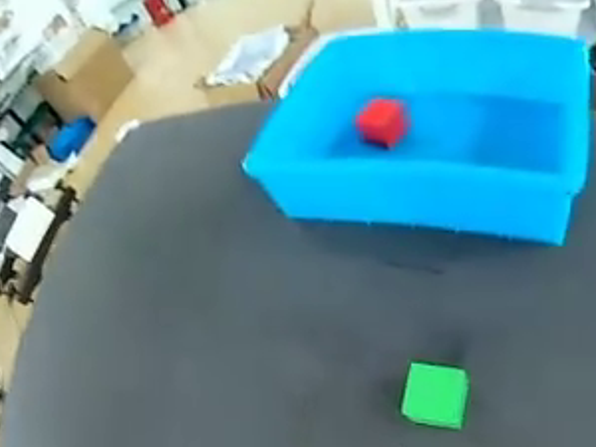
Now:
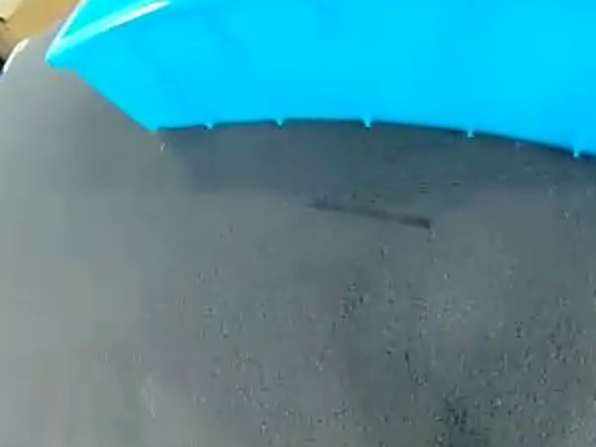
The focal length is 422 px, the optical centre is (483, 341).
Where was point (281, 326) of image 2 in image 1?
[377, 315]
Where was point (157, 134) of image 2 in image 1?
[293, 220]
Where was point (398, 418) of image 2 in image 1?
[429, 352]
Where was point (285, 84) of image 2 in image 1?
[381, 208]
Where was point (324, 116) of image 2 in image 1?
[397, 224]
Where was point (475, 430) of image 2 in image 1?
[462, 356]
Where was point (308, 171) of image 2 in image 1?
[391, 250]
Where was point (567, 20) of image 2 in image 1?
[491, 189]
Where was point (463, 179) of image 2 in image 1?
[460, 255]
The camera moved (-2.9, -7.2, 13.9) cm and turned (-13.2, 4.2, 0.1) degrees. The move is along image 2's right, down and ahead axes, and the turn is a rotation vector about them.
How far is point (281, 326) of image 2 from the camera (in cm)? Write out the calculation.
Match in image 1: (377, 315)
Lens distortion: too large to triangulate
Estimated depth ≈ 11.2 cm
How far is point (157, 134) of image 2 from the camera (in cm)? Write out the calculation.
Match in image 1: (293, 220)
Lens distortion: too large to triangulate
Estimated depth ≈ 11.7 cm
